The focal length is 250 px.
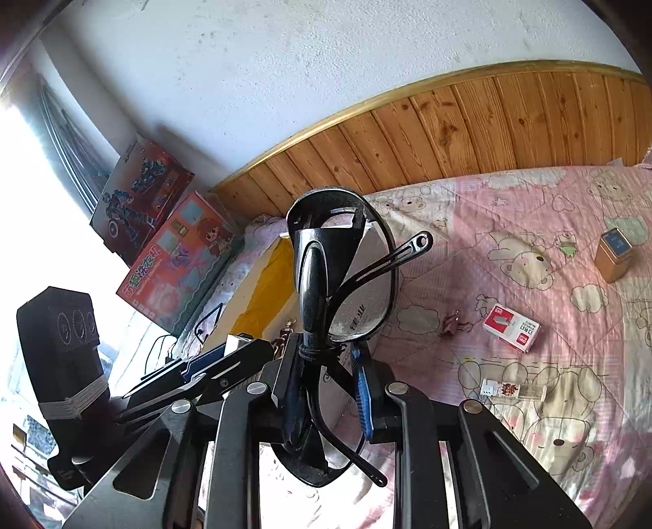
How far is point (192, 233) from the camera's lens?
0.820 metres

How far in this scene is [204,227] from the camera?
33.67 inches

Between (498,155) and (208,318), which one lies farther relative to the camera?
(208,318)

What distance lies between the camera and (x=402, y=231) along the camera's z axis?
0.470m

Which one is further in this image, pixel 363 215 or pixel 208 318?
pixel 208 318

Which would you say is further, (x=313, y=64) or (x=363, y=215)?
(x=313, y=64)

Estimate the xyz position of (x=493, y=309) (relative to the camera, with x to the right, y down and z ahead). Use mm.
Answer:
(207, 42, 258)

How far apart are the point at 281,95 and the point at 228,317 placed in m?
0.511

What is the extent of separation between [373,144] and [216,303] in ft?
2.062

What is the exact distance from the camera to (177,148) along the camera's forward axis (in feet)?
2.432

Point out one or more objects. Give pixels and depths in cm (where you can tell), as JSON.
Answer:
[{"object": "binder clip", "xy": [454, 326], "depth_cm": 29.1}, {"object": "small clear packet", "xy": [501, 389]}, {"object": "red-and-white staple box", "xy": [512, 328], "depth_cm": 22.7}, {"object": "gold tin", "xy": [613, 254]}]

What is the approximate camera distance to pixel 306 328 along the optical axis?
0.325 ft

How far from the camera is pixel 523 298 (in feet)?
0.828

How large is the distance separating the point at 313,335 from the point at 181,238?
0.877m

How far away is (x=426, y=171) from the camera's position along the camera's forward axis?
1.672 feet

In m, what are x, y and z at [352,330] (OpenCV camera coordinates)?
(0.011, 0.023, 0.102)

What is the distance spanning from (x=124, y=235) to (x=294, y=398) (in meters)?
1.007

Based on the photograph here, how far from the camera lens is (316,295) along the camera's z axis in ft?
0.310
